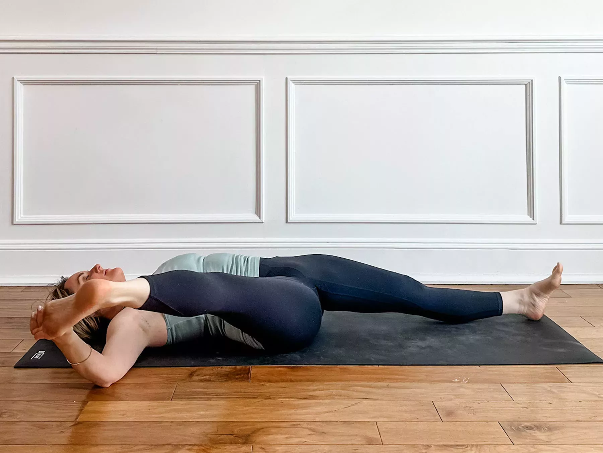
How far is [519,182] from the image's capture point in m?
2.61

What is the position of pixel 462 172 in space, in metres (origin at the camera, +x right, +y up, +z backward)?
(0.74, 0.25, -2.60)

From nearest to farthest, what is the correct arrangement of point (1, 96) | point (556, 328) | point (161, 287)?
point (161, 287) < point (556, 328) < point (1, 96)

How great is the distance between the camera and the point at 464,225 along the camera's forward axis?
2.61m

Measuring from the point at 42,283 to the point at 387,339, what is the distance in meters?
1.64

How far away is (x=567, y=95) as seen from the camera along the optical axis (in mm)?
2595

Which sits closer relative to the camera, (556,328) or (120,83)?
(556,328)

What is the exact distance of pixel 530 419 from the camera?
120 centimetres

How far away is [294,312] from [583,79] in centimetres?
193

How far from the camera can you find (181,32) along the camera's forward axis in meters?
2.53

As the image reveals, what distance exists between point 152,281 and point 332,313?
0.96 meters

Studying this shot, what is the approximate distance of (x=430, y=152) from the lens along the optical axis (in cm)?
260

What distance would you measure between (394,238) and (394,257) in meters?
0.09

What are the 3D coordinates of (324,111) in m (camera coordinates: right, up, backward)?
(0.10, 0.53, -2.57)

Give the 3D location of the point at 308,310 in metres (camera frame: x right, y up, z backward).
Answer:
(0.02, -0.22, -1.48)

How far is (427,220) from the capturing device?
2.59 m

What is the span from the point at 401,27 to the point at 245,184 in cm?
101

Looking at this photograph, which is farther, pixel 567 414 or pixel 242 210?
pixel 242 210

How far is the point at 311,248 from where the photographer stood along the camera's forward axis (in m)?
2.58

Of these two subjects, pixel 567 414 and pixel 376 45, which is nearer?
pixel 567 414

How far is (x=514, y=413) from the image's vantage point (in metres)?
1.23

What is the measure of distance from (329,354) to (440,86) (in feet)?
4.96

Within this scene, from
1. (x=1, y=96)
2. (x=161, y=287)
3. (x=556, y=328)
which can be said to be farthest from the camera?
(x=1, y=96)
